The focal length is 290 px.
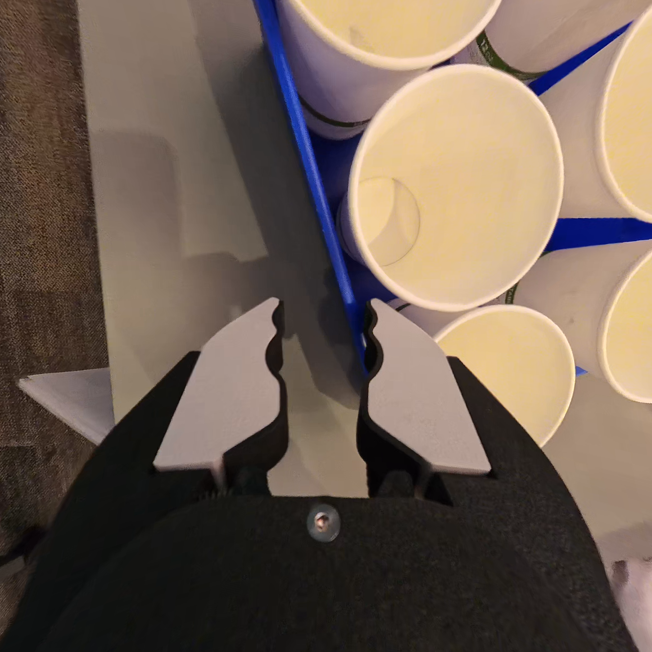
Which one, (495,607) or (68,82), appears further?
(68,82)

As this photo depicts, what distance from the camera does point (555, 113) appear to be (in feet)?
0.439

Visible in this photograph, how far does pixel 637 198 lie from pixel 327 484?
0.925ft

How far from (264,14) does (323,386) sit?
0.218 meters

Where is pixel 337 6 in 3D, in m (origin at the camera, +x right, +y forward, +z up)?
(0.005, 0.132, 0.149)

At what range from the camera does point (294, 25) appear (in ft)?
0.330

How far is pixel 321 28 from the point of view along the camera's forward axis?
9.2 cm

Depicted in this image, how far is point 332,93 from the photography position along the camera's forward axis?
0.128 metres

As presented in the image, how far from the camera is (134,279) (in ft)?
0.665

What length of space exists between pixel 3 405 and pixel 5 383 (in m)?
0.074

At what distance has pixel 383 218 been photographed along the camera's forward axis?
212 mm

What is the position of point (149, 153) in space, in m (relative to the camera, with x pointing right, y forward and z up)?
(-0.114, 0.186, 0.112)

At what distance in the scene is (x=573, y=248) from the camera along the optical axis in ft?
0.576

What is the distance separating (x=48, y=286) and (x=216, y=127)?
965mm

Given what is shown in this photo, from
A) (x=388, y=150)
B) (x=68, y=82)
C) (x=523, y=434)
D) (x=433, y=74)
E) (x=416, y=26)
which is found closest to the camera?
(x=523, y=434)

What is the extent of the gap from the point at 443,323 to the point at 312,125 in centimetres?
14.4

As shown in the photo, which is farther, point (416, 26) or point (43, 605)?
point (416, 26)

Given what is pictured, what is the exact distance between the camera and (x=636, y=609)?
340mm

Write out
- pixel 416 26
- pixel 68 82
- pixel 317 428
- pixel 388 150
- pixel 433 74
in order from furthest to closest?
pixel 68 82 → pixel 317 428 → pixel 388 150 → pixel 416 26 → pixel 433 74

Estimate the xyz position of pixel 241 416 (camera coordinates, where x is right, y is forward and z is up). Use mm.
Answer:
(-21, 73, -23)

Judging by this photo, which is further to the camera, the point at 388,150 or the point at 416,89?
the point at 388,150

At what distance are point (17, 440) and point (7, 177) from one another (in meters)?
0.787

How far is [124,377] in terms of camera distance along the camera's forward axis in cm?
21.8
